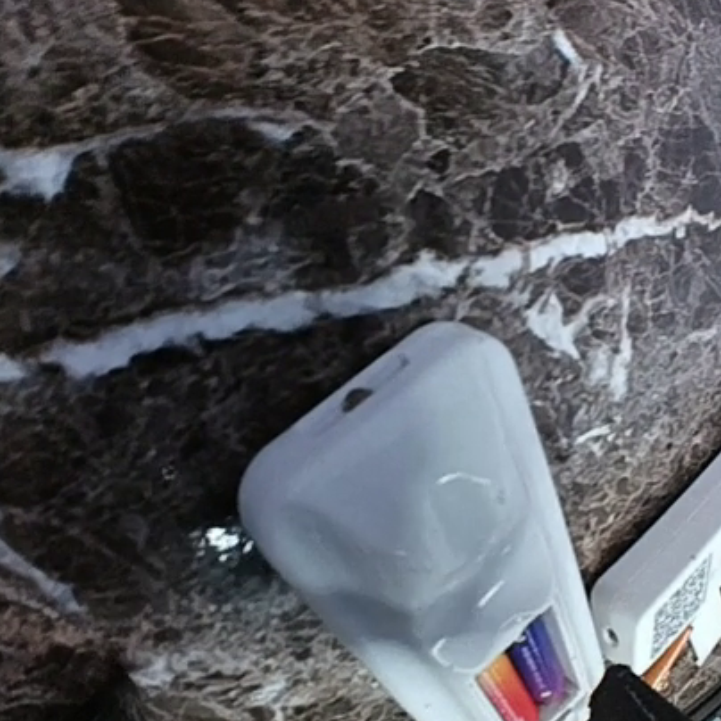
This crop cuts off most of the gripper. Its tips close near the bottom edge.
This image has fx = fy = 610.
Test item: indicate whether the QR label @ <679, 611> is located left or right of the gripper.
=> right
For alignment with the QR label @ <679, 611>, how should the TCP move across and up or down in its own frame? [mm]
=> right: 92, down: 36
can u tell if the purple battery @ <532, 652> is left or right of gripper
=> right
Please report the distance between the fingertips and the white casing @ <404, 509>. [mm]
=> 38
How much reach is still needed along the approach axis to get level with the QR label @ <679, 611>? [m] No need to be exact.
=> 0.05
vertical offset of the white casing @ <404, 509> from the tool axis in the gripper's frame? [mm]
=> up: 36
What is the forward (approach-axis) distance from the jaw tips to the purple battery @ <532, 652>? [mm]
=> 24
